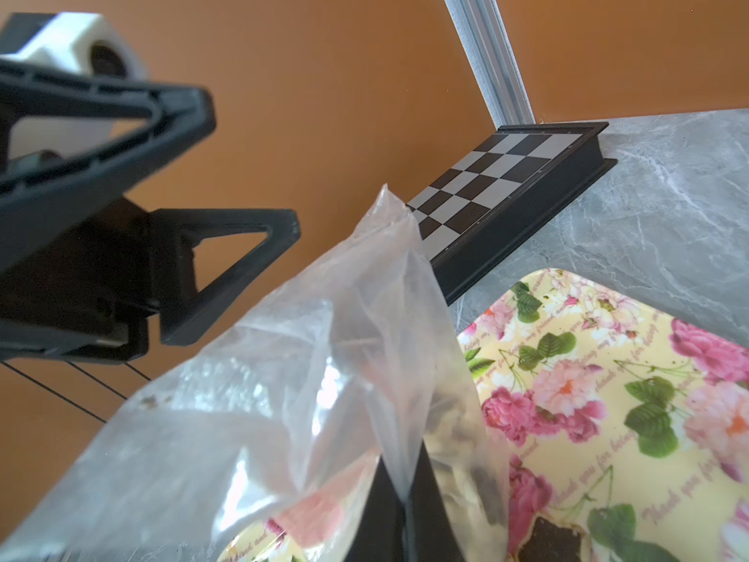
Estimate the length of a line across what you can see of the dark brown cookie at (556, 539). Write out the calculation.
Physical span ≈ 2.0 cm
Edges: (529, 539), (580, 539)
Span in the image = 580 - 529 = 51 px
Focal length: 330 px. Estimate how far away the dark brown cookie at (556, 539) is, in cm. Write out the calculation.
Depth = focal length · physical span / span in the image = 330 · 2.0 / 51 = 12.9 cm
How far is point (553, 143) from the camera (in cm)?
31.3
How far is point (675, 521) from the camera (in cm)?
12.1
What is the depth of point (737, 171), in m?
0.223
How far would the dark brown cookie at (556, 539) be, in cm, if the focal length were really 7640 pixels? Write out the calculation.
Depth = focal length · physical span / span in the image = 7640 · 2.0 / 51 = 299.6 cm
